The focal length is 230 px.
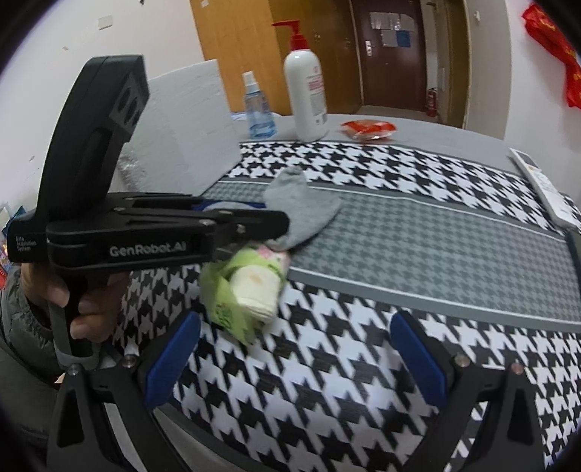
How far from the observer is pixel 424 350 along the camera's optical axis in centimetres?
7.1

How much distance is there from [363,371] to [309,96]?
325 mm

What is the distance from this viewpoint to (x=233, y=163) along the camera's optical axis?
31.2 centimetres

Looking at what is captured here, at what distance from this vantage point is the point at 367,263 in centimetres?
15.7

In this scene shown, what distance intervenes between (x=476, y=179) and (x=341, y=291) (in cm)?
22.8

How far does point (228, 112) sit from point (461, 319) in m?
0.334

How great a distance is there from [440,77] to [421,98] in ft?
1.851

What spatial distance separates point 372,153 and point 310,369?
0.264 m

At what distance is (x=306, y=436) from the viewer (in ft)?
0.276

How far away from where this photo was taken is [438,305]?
0.121 m

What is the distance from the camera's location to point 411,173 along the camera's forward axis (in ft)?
0.759

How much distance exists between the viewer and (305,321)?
0.135 m

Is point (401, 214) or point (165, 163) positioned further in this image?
point (165, 163)

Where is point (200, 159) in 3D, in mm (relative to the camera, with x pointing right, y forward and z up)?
(-111, 260, 95)

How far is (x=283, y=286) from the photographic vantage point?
0.515 ft

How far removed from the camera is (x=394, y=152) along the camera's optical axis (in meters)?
0.274

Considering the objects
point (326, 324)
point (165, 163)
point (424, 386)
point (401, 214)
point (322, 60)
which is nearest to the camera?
point (424, 386)

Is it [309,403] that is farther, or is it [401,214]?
[401,214]

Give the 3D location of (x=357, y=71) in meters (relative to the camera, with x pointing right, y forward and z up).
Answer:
(0.974, 2.695, 2.450)

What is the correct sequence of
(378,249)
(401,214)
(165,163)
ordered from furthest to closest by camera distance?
(165,163), (401,214), (378,249)

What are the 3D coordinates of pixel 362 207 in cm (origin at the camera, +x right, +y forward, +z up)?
(6.5, 20.2, 2.6)

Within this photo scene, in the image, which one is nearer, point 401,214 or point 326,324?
point 326,324

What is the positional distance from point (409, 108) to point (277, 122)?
138.05 inches
